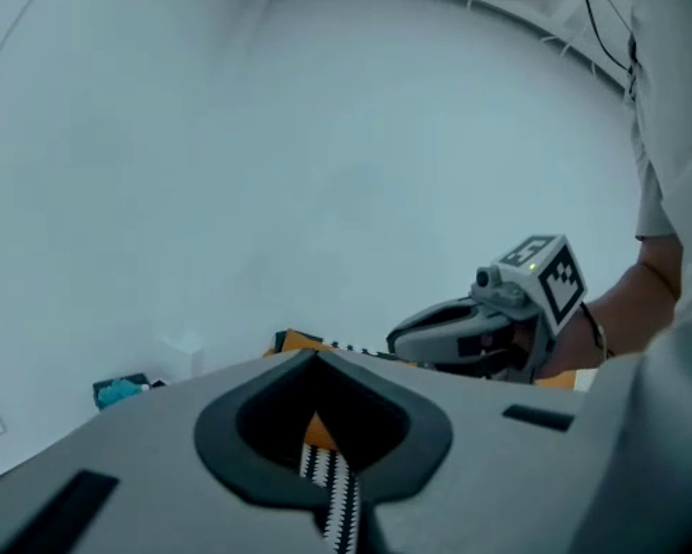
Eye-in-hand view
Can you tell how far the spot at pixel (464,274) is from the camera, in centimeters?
about 96 cm

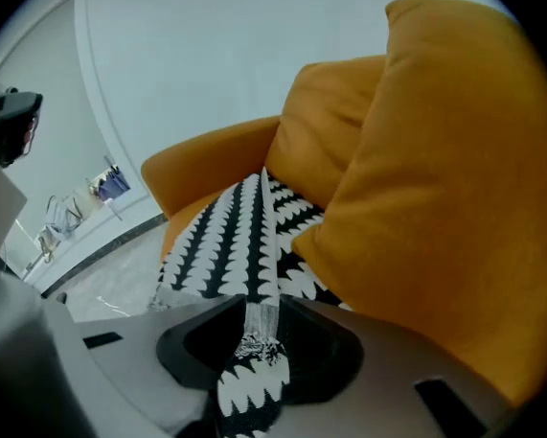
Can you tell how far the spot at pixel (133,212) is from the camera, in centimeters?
about 79 cm

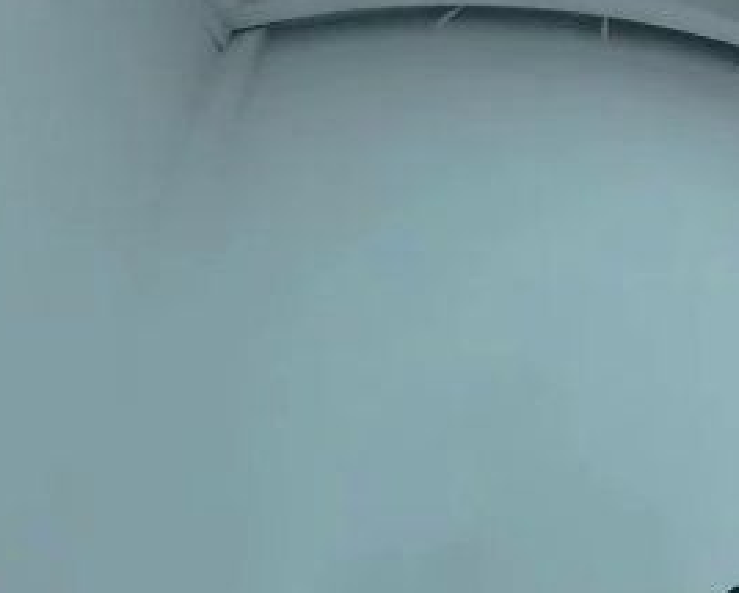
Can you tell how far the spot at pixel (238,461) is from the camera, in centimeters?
about 118 cm

